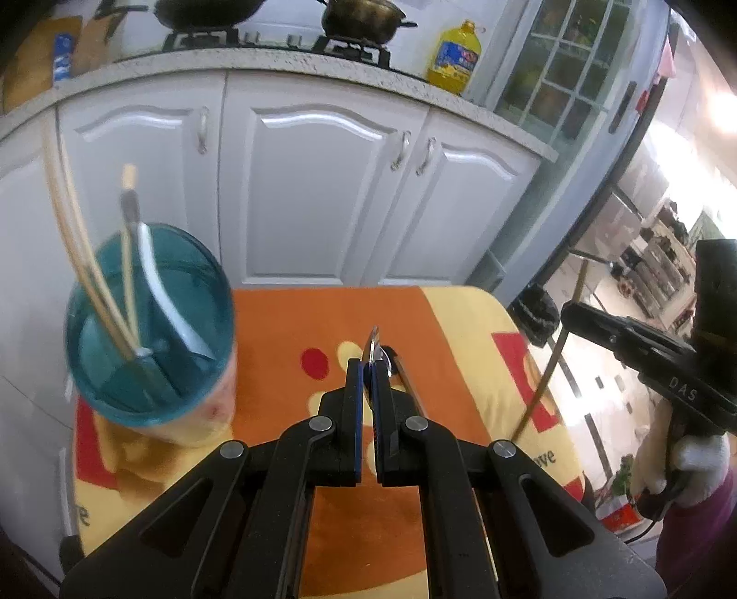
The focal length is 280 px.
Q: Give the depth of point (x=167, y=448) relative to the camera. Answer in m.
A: I'd say 0.179 m.
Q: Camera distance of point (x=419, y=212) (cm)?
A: I'd say 77.3 cm.
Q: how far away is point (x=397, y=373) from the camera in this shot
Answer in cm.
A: The camera is 30.4 cm from point (x=397, y=373).
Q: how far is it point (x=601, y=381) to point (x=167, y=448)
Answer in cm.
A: About 191.6 cm apart.
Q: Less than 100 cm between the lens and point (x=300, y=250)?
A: yes
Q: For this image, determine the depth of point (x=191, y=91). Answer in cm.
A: 36.2 cm or so.
